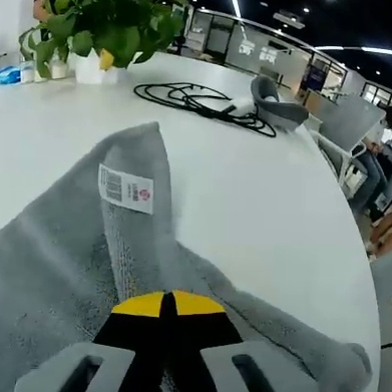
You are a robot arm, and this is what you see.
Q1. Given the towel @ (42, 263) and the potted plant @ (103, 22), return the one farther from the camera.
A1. The potted plant

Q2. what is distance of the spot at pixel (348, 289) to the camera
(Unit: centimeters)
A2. Roughly 17.4 cm

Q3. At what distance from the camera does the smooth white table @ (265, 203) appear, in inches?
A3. Roughly 9.5 in

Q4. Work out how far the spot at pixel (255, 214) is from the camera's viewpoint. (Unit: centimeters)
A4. Roughly 22.4 cm

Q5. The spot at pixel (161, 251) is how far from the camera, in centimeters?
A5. Roughly 14.6 cm

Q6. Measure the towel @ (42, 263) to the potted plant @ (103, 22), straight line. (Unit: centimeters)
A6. Roughly 42.2 cm

